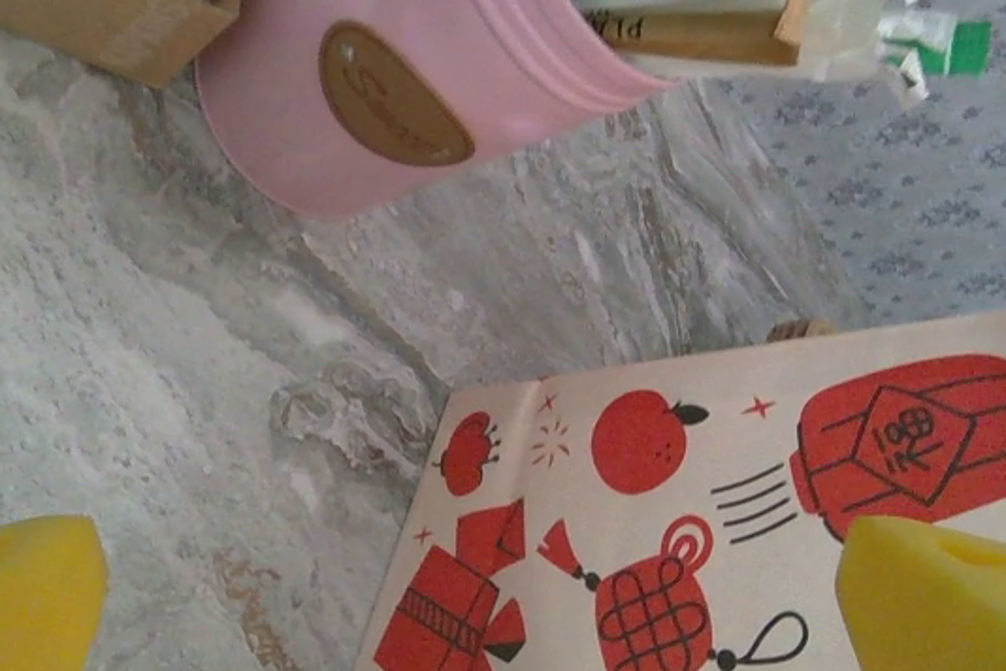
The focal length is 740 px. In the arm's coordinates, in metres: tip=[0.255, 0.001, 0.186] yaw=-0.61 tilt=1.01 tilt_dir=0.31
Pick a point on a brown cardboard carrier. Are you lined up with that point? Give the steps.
Brown cardboard carrier: at (138, 29)
Where the gripper would land, going straight down: (50, 523)
Gap right in the picture ≈ -0.007 m (measured parallel to the ground, though from here the point appears right of the landing spot)
Gap up in the picture ≈ 0.146 m
Picture right, in the arm's axes = (cos(yaw), sin(yaw)) = (cos(-0.61), sin(-0.61)) = (0.820, -0.573)
Picture up, in the arm's axes = (-sin(yaw), cos(yaw)) = (0.573, 0.820)
Move = gap right × picture right + gap up × picture up = -0.007 × (0.820, -0.573) + 0.146 × (0.573, 0.820) = (0.078, 0.124) m
Goal = tip + move = (0.255, 0.001) + (0.078, 0.124) = (0.333, 0.125) m
Distance to move = √(0.078² + 0.124²) = 0.146 m
Lined up (within 0.02 m)? 0.146 ≥ 0.02, so no
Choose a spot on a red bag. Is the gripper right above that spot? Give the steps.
Red bag: at (929, 440)
Where the gripper would land, going straight down: (50, 523)
Gap right in the picture ≈ 0.147 m
Gap up in the picture ≈ 0.022 m
Picture right, in the arm's axes = (cos(yaw), sin(yaw)) = (cos(-0.61), sin(-0.61)) = (0.820, -0.573)
Picture up, in the arm's axes = (-sin(yaw), cos(yaw)) = (0.573, 0.820)
Move = gap right × picture right + gap up × picture up = 0.147 × (0.820, -0.573) + 0.022 × (0.573, 0.820) = (0.133, -0.066) m
Goal = tip + move = (0.255, 0.001) + (0.133, -0.066) = (0.388, -0.065) m
Distance to move = √(0.133² + (-0.066)²) = 0.148 m
Lined up (within 0.02 m)? 0.148 ≥ 0.02, so no
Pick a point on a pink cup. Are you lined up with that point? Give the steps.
Pink cup: at (409, 44)
Where the gripper would land, going straight down: (50, 523)
Gap right in the picture ≈ 0.042 m
Gap up in the picture ≈ 0.128 m
Picture right, in the arm's axes = (cos(yaw), sin(yaw)) = (cos(-0.61), sin(-0.61)) = (0.820, -0.573)
Picture up, in the arm's axes = (-sin(yaw), cos(yaw)) = (0.573, 0.820)
Move = gap right × picture right + gap up × picture up = 0.042 × (0.820, -0.573) + 0.128 × (0.573, 0.820) = (0.108, 0.081) m
Goal = tip + move = (0.255, 0.001) + (0.108, 0.081) = (0.363, 0.082) m
Distance to move = √(0.108² + 0.081²) = 0.135 m
Lined up (within 0.02 m)? 0.135 ≥ 0.02, so no
